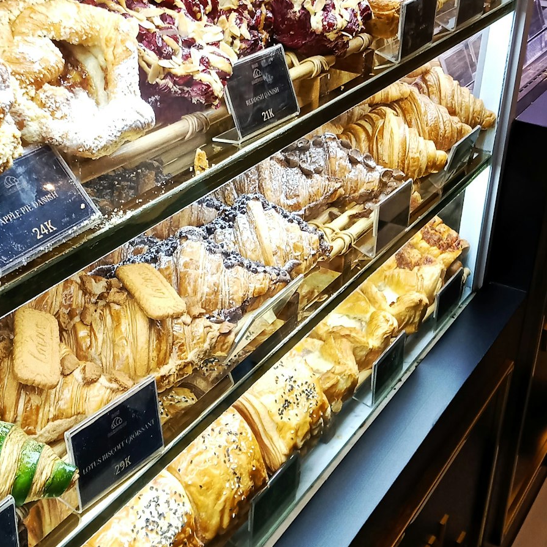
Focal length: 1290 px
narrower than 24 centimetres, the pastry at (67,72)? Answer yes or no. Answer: Yes.
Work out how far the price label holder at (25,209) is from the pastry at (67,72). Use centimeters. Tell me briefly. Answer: Approximately 15.4 centimetres.
